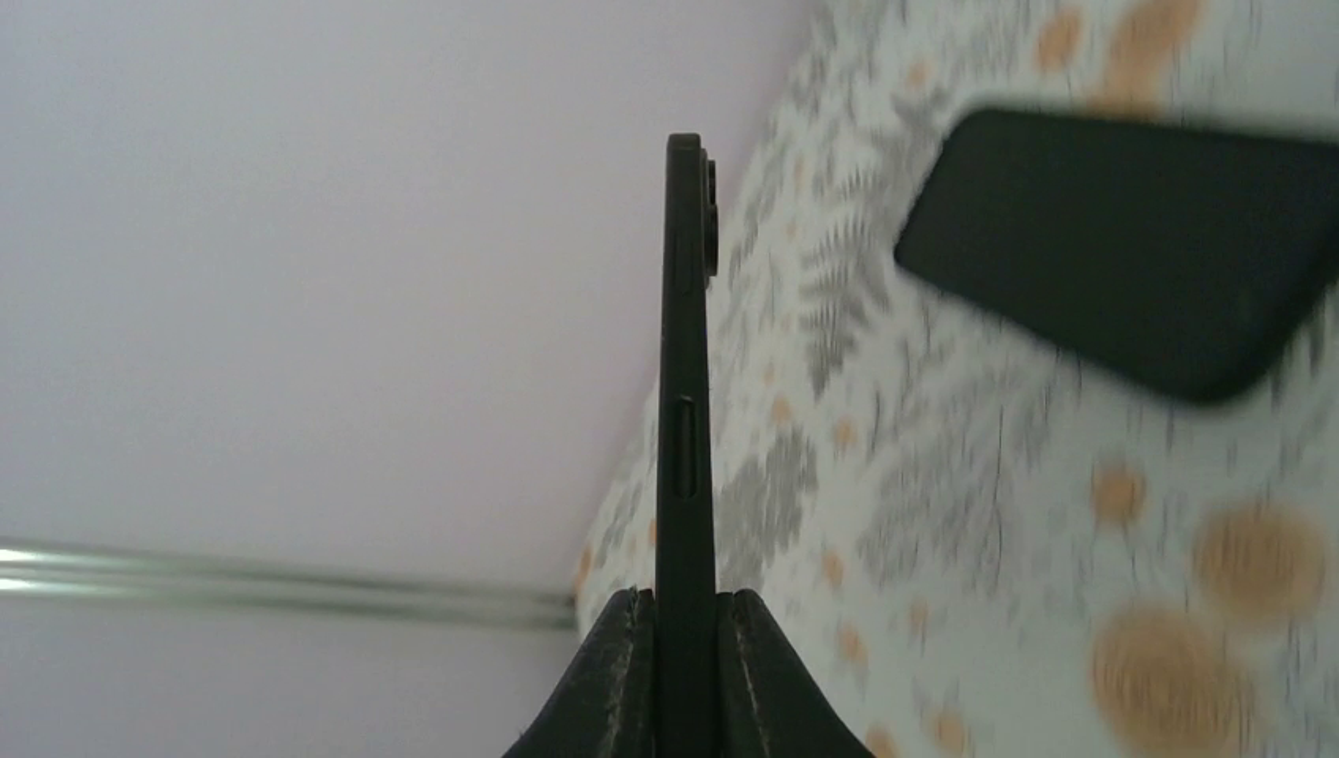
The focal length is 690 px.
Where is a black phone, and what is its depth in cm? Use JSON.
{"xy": [1136, 236], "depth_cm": 20.5}
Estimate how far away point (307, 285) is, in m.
0.459
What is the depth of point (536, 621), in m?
0.642
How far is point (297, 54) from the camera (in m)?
0.391
